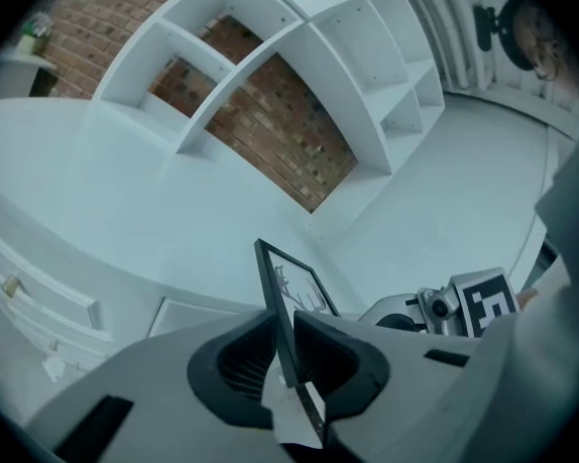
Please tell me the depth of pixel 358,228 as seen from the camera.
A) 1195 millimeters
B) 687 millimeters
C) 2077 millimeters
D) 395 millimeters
B)
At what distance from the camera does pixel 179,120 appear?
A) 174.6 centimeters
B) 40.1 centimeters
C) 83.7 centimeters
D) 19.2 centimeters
B)
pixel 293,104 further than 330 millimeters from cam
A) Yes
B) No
A)
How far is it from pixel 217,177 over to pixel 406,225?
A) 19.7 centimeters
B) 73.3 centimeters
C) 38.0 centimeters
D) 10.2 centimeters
B)
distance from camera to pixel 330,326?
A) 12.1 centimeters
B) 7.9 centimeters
B)
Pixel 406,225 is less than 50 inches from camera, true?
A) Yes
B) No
A)
